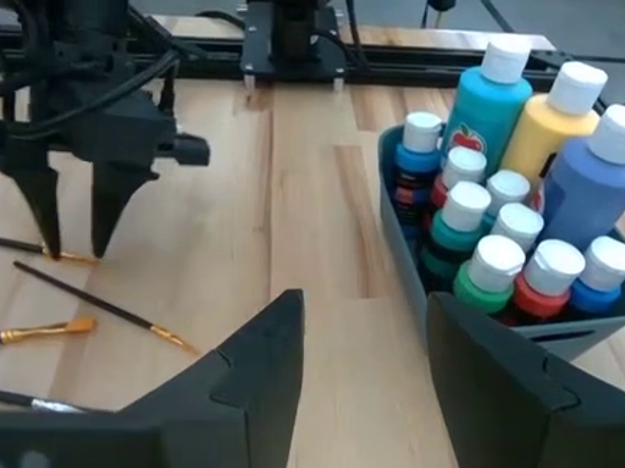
How far forward until the jaws are level with the dark-handled paintbrush at (10, 244)?
A) 126 millimeters
B) 251 millimeters

B

Does the TCP fall short of the tall blue bottle at (494, 91) after 100 millimeters along its heading?
A) No
B) Yes

B

Exercise: find the lateral displacement from the fingertips to the dark-handled paintbrush at (10, 244).
A) left by 263 millimeters
B) right by 263 millimeters

A

alignment move for the tall blue bottle at (494, 91)?
A) left by 99 millimeters, then down by 53 millimeters
B) left by 99 millimeters, then up by 53 millimeters
C) right by 99 millimeters, then down by 53 millimeters
D) right by 99 millimeters, then up by 53 millimeters

D

